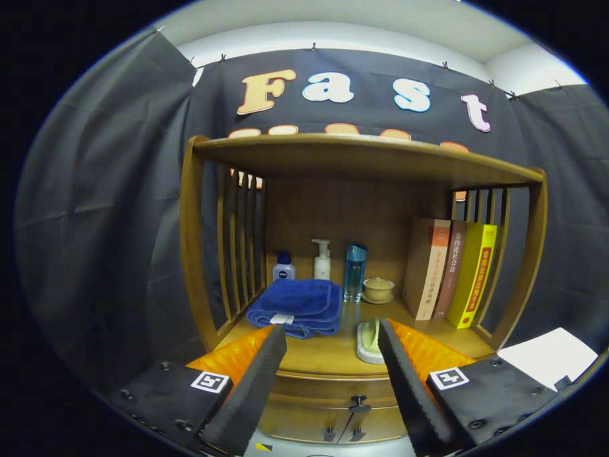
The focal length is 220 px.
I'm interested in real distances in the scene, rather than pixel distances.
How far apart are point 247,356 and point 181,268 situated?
3.188ft

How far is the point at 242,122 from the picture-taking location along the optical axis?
0.856 metres

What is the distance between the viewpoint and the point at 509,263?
0.682m

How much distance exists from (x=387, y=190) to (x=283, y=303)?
1.429ft

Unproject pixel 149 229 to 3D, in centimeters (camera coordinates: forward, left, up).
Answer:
(76.8, 67.0, 0.6)

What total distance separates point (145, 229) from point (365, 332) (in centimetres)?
91.5

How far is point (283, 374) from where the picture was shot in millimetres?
281

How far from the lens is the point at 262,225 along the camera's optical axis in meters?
0.606

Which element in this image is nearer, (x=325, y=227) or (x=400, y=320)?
(x=400, y=320)

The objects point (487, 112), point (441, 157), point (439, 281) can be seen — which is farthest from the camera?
point (487, 112)

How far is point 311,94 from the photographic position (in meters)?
0.811

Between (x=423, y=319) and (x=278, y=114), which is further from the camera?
(x=278, y=114)

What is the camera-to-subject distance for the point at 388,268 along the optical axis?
59.7 cm

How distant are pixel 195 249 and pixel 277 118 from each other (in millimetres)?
783

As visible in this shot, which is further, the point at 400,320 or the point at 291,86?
the point at 291,86

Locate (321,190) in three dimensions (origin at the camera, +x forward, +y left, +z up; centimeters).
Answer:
(60.1, -4.7, 12.1)

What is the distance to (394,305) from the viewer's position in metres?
0.528

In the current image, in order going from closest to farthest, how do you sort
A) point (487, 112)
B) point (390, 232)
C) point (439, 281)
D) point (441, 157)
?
point (441, 157) → point (439, 281) → point (390, 232) → point (487, 112)

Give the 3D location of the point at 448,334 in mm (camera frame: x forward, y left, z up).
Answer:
(353, -313, -267)

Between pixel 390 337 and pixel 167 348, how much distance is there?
112.3 centimetres

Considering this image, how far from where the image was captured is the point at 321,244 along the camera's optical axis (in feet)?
1.929

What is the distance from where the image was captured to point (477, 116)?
2.268ft

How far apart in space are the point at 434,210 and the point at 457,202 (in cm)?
9.5
